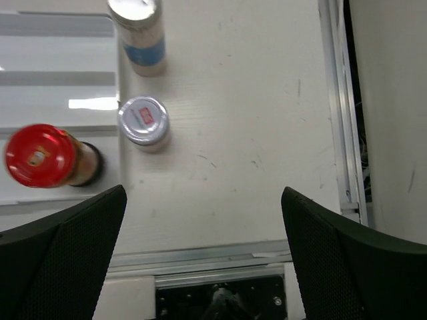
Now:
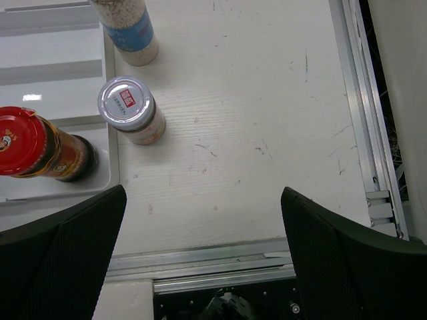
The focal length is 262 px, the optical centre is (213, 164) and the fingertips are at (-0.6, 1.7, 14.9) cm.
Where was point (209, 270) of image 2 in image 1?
[204, 267]
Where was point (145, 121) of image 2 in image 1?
[160, 136]
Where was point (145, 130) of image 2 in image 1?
[157, 143]
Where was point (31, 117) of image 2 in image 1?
[63, 135]
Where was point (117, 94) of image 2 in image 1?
[137, 111]
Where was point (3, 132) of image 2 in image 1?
[35, 148]
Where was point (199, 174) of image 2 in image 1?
[200, 182]
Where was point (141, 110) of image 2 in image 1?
[158, 128]
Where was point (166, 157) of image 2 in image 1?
[170, 165]
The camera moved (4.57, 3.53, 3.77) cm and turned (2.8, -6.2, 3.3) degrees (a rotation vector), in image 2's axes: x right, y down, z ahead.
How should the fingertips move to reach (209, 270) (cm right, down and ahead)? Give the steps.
In image 1: (204, 267)
Lens distortion: small
Without the rotation = (204, 267) rotated by (-2.8, 6.2, -3.3) degrees = (239, 282)
Disparity in x = 239 - 209 = 30 px
Pixels from centre = 239 - 213 = 26 px
Depth = (focal length · move right - pixels from centre · move ahead) / disparity = (262 · 4.57 - 26 · 3.77) / 30 = (1197.34 - 98.02) / 30 = 1099.32 / 30 = 36.6 cm
Right of the camera ≈ -0.6 cm
Down from the camera ≈ 15.0 cm
From the fingertips = (right, down, depth) - fingertips = (-0.6, 15.0, 36.6) - (-0.6, 1.7, 14.9) = (0.0, 13.3, 21.7) cm
Between the fingers? no
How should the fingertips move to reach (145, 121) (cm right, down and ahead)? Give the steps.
In image 1: (160, 136)
Lens distortion: small
Without the rotation = (160, 136) rotated by (-2.8, 6.2, -3.3) degrees = (188, 151)
Disparity in x = 188 - 145 = 43 px
Pixels from centre = 188 - 213 = -25 px
Depth = (focal length · move right - pixels from centre · move ahead) / disparity = (262 · 4.57 - (-25) · 3.77) / 43 = (1197.34 - (-94.25)) / 43 = 1291.59 / 43 = 30.0 cm
Right of the camera = (x - centre x) · depth / focal length = (145 - 213) · 30.0 / 262 = -7.8 cm
Down from the camera = (y - centre y) · depth / focal length = (121 - 164) · 30.0 / 262 = -4.9 cm
From the fingertips = (right, down, depth) - fingertips = (-7.8, -4.9, 30.0) - (-0.6, 1.7, 14.9) = (-7.2, -6.6, 15.1) cm
Between the fingers? no
